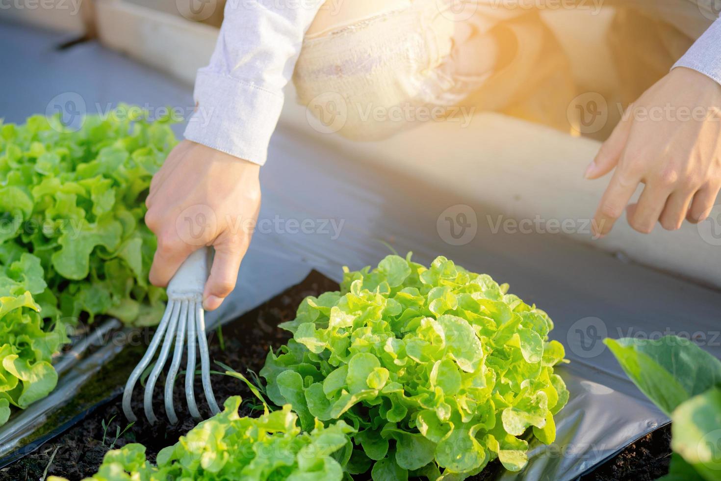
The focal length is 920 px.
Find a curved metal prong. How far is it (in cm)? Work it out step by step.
Location: (162, 360)
Edges: (145, 416), (183, 301)
Span in the image = sqrt((183 - 145)**2 + (416 - 301)**2) = 121 px
Physical span ~ 11.1 cm
Depth = focal length * physical span / span in the image = 920 * 11.1 / 121 = 84.4 cm
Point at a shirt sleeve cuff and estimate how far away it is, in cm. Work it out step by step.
Location: (234, 116)
Edges: (193, 94), (270, 135)
Span in the image = sqrt((270 - 193)**2 + (135 - 94)**2) = 87 px
Physical span ~ 8.0 cm
Depth = focal length * physical span / span in the image = 920 * 8.0 / 87 = 84.6 cm
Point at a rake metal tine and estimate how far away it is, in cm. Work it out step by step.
Location: (144, 362)
Edges: (125, 416), (171, 301)
Span in the image = sqrt((171 - 125)**2 + (416 - 301)**2) = 124 px
Physical span ~ 11.4 cm
Depth = focal length * physical span / span in the image = 920 * 11.4 / 124 = 84.6 cm
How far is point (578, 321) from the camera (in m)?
0.99
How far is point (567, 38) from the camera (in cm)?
111.8
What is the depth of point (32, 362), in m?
0.86
